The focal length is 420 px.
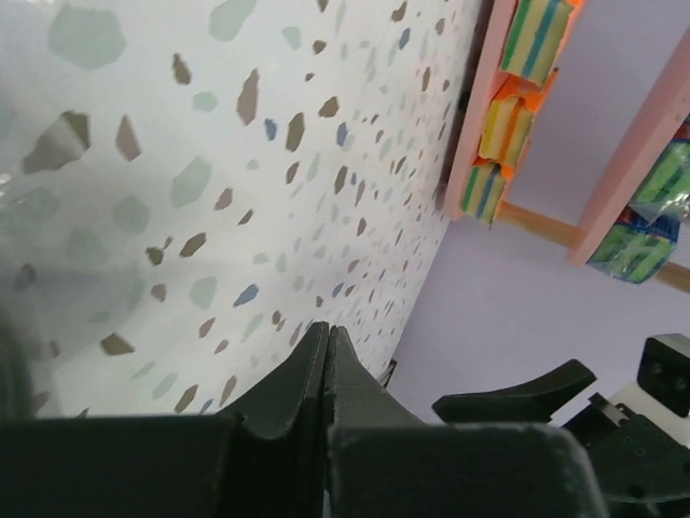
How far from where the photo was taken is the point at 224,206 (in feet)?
0.587

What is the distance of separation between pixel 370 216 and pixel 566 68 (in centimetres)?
54.3

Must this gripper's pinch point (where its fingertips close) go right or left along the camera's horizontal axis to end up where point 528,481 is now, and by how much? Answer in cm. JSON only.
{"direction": "right", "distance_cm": 2.1}

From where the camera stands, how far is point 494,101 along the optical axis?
1.481 feet

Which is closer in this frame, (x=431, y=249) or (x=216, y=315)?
(x=216, y=315)

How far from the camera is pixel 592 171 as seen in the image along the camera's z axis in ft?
2.219

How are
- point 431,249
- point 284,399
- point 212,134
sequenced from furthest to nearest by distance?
point 431,249, point 212,134, point 284,399

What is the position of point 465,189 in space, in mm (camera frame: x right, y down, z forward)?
(145, -94, 539)

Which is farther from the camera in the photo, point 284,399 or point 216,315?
point 216,315

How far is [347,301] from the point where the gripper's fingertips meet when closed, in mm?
245

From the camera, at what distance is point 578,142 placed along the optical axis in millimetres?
680

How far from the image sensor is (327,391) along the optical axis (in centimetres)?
8.7

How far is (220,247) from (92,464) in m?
0.163

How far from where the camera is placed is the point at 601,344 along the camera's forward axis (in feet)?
2.272

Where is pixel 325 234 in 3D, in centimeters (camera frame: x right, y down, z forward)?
(-1.8, -1.9, 28.4)

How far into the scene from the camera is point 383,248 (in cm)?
42.7

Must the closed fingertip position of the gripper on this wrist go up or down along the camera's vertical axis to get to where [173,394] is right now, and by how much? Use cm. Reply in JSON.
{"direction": "down", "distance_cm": 3.9}

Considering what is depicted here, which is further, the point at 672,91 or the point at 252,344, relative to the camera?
the point at 672,91

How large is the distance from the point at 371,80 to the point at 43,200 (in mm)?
192

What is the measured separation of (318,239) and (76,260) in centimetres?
16.4

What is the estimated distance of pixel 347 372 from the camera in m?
0.098

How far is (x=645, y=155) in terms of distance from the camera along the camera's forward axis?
0.383 metres

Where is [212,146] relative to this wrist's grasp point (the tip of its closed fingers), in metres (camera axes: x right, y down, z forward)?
(-0.044, -0.068, 0.010)

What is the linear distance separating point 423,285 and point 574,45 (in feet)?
1.535

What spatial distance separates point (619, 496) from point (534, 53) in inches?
13.90

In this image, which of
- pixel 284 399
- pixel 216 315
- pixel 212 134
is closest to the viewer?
pixel 284 399

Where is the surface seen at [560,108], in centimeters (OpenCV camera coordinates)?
(34.2, -25.3, 68.5)
